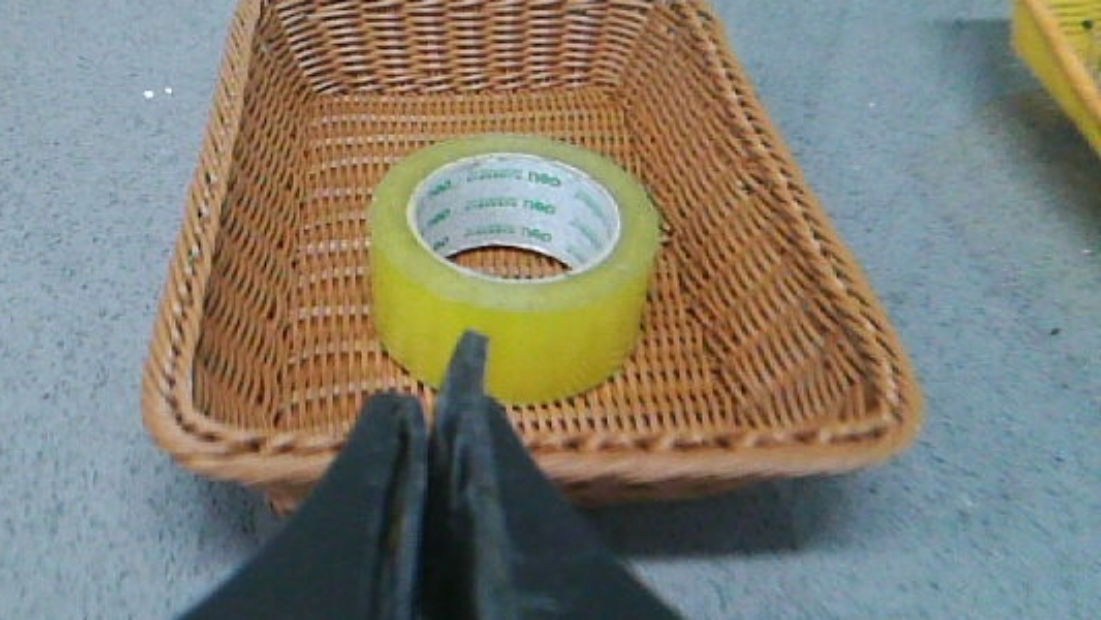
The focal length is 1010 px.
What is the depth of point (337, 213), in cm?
47.3
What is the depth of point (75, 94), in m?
0.57
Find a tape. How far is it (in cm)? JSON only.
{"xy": [552, 199], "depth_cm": 41.6}
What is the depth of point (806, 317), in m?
0.37
